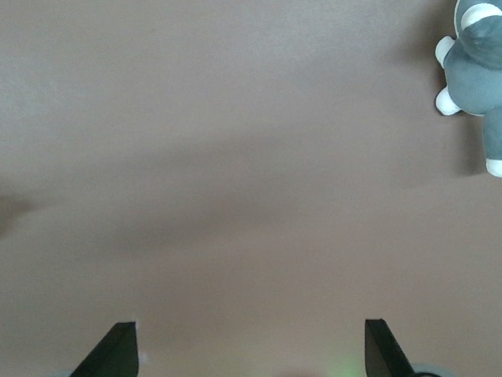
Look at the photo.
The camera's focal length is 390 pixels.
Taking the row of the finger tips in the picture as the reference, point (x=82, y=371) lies below it.
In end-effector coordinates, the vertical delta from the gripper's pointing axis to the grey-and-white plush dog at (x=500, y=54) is 18 centimeters up.
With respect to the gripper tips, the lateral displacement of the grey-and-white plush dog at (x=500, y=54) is 27 centimeters right.
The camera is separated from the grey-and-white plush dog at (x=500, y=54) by 44 centimeters.
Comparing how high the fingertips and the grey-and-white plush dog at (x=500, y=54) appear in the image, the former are lower.
